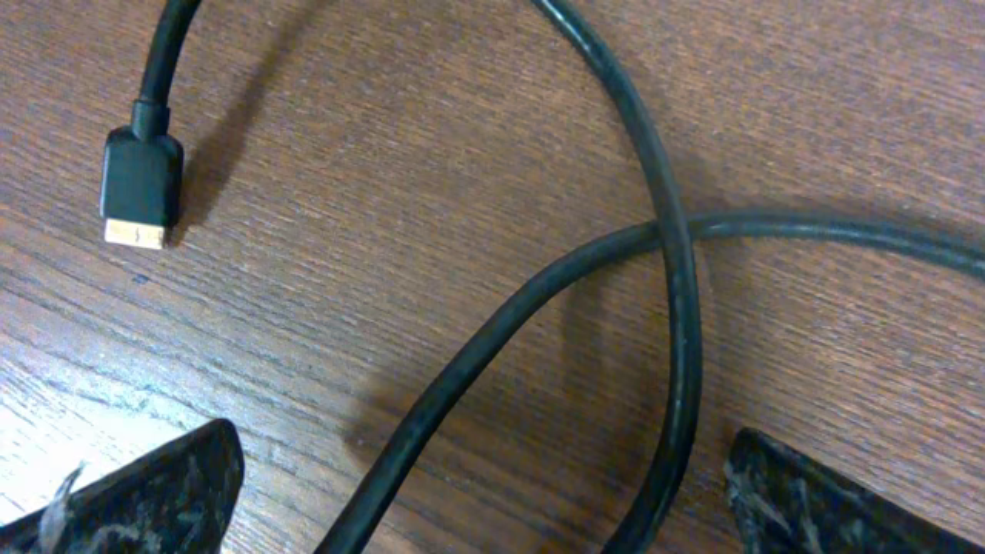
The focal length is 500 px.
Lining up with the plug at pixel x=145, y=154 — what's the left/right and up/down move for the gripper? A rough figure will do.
left: 83 mm; up: 48 mm
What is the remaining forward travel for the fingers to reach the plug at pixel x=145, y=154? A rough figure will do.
48 mm
